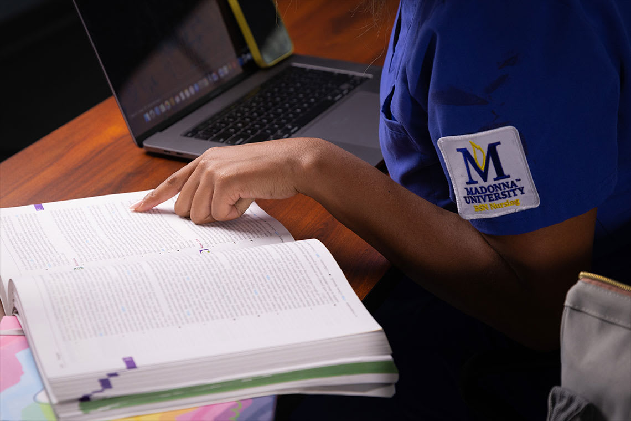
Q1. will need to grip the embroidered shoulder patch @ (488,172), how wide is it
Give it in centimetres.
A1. about 8.1 centimetres

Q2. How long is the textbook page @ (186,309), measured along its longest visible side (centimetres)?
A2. about 25.4 centimetres

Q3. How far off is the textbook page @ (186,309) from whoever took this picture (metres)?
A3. about 0.742 metres

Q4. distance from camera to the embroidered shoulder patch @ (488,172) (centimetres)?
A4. about 77.1 centimetres

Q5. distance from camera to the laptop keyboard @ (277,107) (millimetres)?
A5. about 1084 millimetres

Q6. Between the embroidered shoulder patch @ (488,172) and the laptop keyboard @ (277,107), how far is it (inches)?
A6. about 14.6 inches

